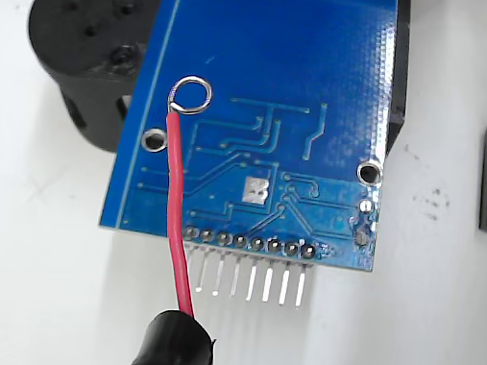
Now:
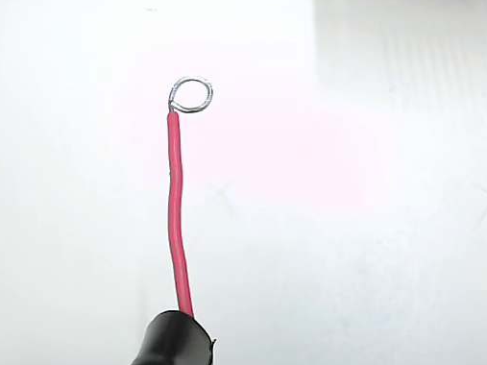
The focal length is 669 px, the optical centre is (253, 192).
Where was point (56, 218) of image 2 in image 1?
out of view
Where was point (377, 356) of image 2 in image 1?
out of view
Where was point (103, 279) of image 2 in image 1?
out of view
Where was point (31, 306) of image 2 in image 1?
out of view
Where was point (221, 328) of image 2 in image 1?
out of view
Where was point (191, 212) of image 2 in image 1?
out of view
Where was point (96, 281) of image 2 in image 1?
out of view
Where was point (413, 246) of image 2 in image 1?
out of view
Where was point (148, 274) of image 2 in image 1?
out of view
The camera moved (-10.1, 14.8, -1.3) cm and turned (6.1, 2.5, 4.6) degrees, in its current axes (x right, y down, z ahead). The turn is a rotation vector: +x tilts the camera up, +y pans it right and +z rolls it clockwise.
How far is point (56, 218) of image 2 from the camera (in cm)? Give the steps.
Same point in image 1: out of view, so can't triangulate
Estimated depth ≈ 25.3 cm
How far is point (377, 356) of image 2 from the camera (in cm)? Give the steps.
Same point in image 1: out of view, so can't triangulate
Estimated depth ≈ 22.7 cm
